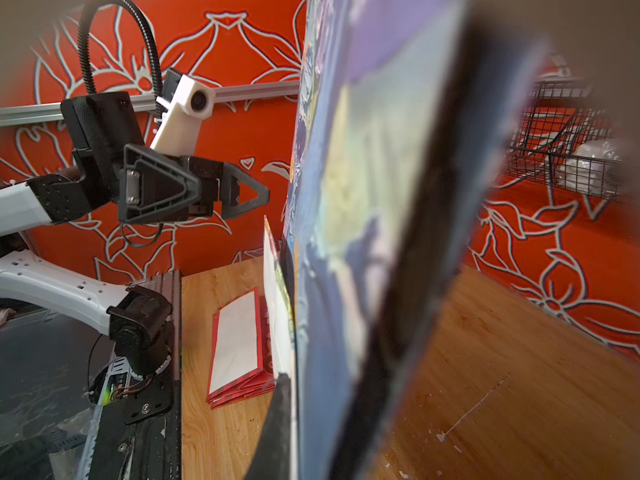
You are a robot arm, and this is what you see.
quick q: point <568, 221> under 100 cm from the cam? Write 1 for yes and 0 for no.
1
Checking: how far is point <557, 348> from my camera right now?
52.6 cm
How far is point <557, 372> located from point <24, 363>?
98.2 cm
How far does point <557, 372> lie from the point of view of this shot?
48.5 cm
Is point <170, 121> located more distant from the camera compared to point <24, 363>? Write 1 for yes and 0 for no.
0
From the viewpoint of this shot, is point <100, 448> under 20 cm away? Write 1 for yes and 0 for no.
0
Could you estimate how far point <62, 423> is from the camera?
39.8 cm
